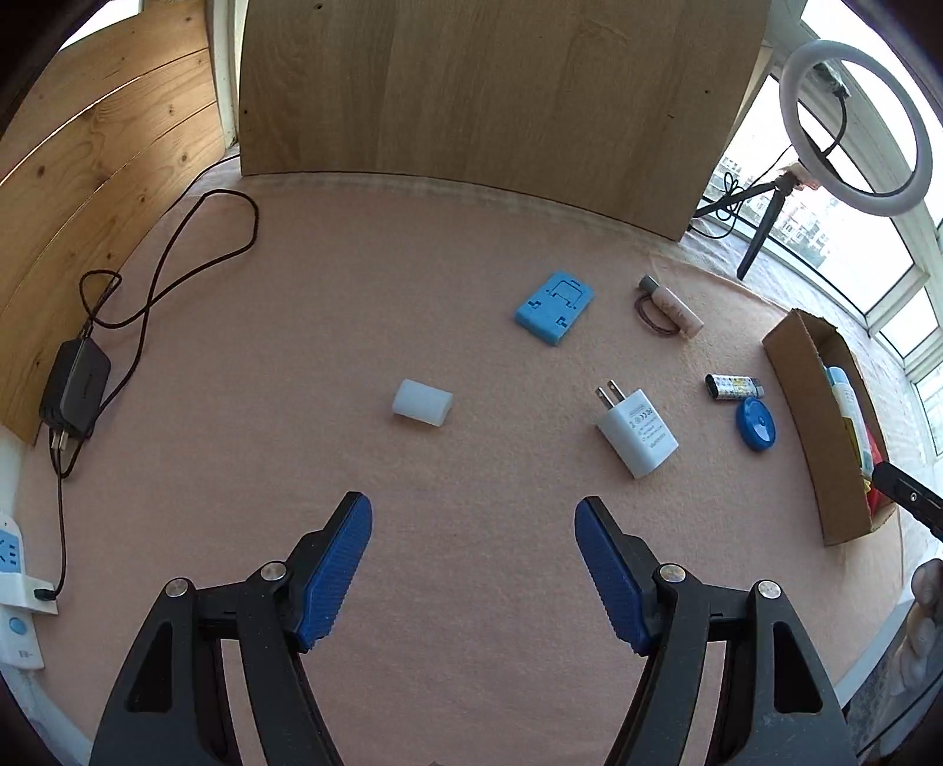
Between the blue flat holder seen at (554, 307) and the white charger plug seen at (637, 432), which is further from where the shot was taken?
the blue flat holder

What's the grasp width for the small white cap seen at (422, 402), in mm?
about 21mm

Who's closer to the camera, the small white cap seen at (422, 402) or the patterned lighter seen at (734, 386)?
the small white cap

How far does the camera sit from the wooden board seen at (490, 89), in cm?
about 25.6cm

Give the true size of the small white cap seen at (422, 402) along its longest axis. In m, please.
about 0.032m

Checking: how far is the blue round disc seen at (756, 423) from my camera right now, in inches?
about 9.5in

